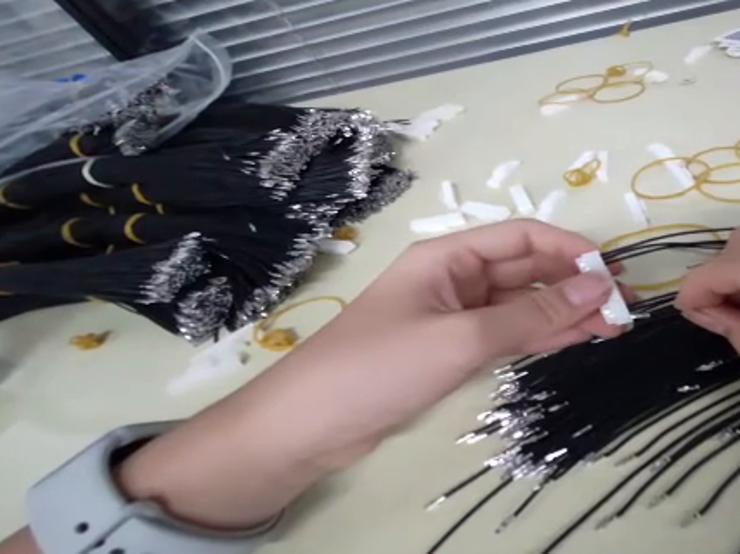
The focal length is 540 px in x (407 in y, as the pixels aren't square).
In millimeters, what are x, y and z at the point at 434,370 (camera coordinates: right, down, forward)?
(18, 32, 151)

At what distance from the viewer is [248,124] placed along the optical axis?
377 mm

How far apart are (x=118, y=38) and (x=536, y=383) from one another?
0.674 meters

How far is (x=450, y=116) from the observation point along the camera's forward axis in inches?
17.11

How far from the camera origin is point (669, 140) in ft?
0.893

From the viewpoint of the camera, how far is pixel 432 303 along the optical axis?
0.170 metres

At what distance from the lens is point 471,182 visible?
0.335 metres

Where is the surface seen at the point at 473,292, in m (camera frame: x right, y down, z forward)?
(0.037, 0.008, 0.198)

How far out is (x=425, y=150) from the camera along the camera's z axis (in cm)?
40.7

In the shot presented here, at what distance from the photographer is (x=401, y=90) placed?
52.0 cm

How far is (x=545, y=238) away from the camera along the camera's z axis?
0.584 feet

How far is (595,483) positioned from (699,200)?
0.559 feet

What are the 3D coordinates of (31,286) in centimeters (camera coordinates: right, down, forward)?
(-17.4, 0.2, 38.5)

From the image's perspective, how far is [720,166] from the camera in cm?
23.8
